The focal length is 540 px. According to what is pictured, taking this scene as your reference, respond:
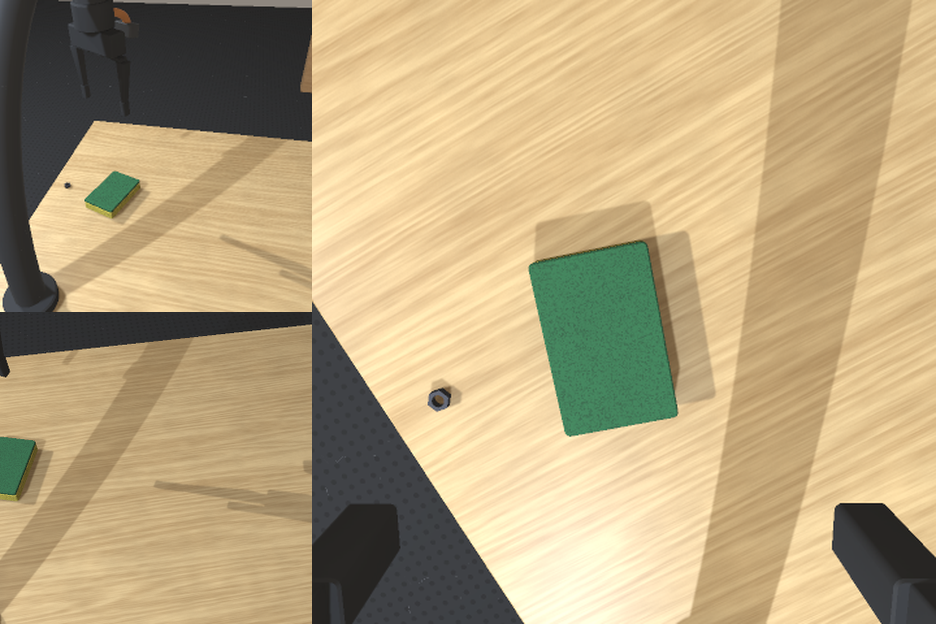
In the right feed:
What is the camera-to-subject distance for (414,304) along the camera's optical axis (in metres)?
0.34

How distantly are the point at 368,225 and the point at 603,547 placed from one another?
26.8 cm

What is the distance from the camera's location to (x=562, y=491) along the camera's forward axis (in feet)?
1.20

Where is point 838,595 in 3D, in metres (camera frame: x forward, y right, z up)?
(0.386, 0.152, -0.200)

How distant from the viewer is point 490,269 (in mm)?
338

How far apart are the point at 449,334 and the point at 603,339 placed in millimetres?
104

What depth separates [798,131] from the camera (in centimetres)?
32.9

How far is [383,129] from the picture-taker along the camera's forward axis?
1.054ft

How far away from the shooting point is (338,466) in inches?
49.53

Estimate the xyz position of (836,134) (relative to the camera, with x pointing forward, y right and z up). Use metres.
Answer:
(0.330, 0.128, 0.108)

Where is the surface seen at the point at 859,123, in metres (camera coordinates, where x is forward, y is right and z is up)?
(0.329, 0.142, 0.114)

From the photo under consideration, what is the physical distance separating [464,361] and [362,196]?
0.400ft

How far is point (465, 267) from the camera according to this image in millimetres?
337

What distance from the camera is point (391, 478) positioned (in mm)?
1267

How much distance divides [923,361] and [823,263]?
0.311ft

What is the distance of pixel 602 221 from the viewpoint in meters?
0.34
